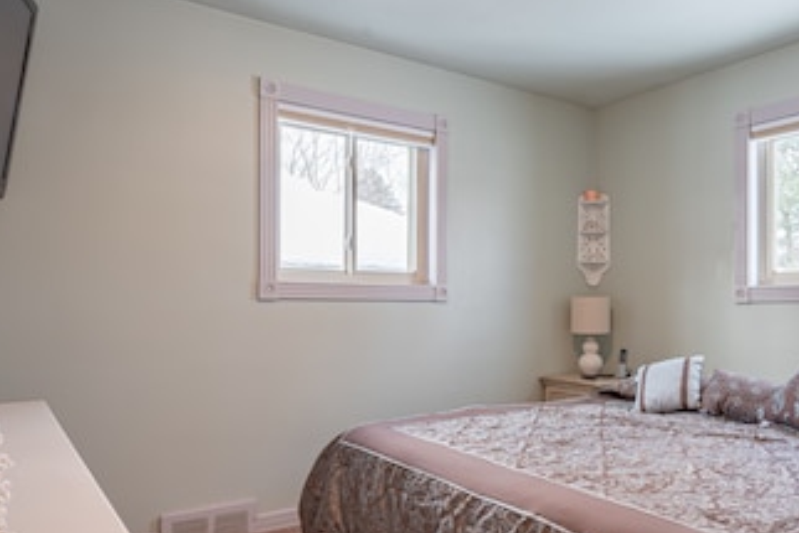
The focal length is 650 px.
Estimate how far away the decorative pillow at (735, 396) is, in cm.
308.7
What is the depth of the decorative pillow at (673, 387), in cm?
328.9
